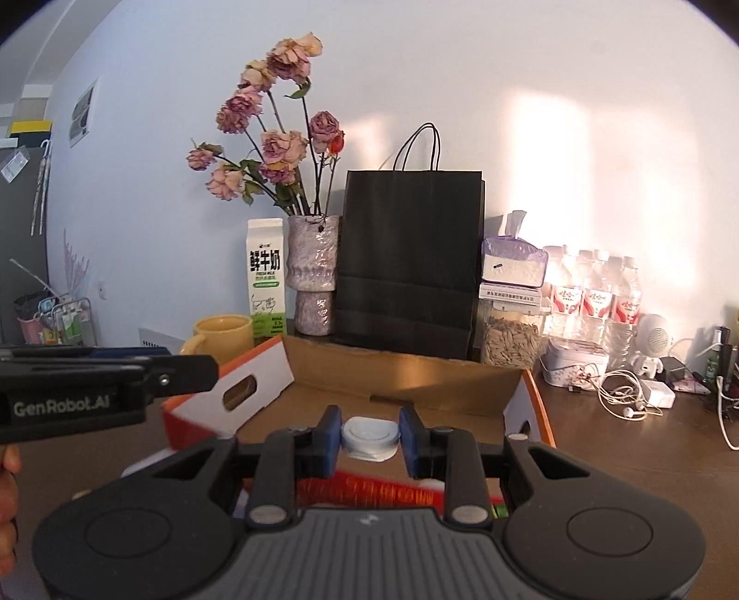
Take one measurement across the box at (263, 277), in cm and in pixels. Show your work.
True size ≈ 7.2 cm
Edges: (247, 278), (284, 277)
Apparent size = √((284 - 247)² + (278 - 277)²) = 37 px
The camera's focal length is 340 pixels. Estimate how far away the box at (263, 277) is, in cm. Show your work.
Distance = focal length · true size / apparent size = 340 · 7.2 / 37 = 66.2 cm
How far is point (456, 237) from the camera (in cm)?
53.0
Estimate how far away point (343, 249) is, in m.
0.626
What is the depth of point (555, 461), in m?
0.075
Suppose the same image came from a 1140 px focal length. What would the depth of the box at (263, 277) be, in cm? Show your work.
Distance = focal length · true size / apparent size = 1140 · 7.2 / 37 = 221.8 cm
